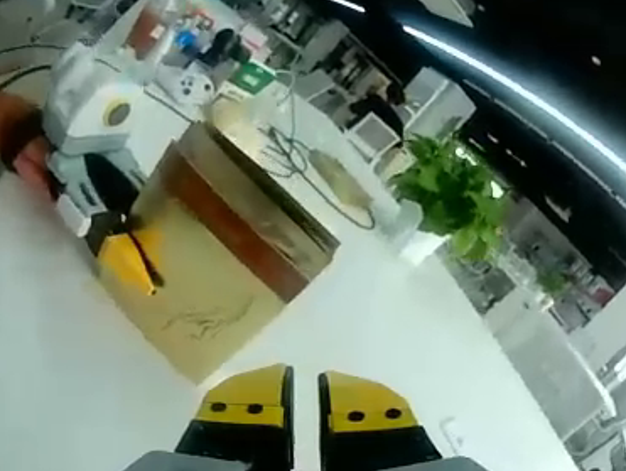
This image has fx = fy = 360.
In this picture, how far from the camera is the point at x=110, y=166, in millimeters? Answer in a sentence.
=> The point at x=110, y=166 lies at roughly 270 mm from the camera.
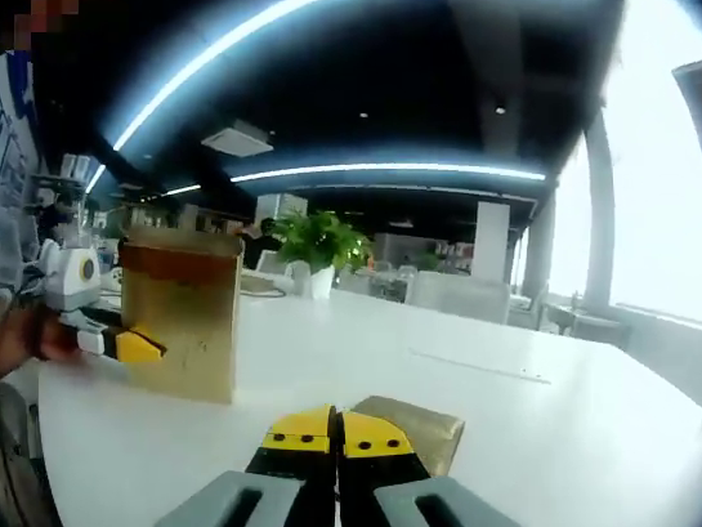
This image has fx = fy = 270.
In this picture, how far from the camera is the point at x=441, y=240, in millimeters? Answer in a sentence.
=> The point at x=441, y=240 lies at roughly 5771 mm from the camera.
